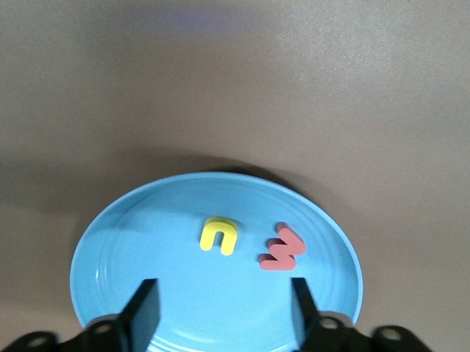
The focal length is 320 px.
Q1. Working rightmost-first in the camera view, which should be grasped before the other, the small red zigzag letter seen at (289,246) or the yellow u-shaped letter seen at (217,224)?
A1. The small red zigzag letter.

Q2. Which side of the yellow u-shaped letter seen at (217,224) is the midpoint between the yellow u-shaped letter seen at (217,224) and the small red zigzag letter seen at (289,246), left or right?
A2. Right.

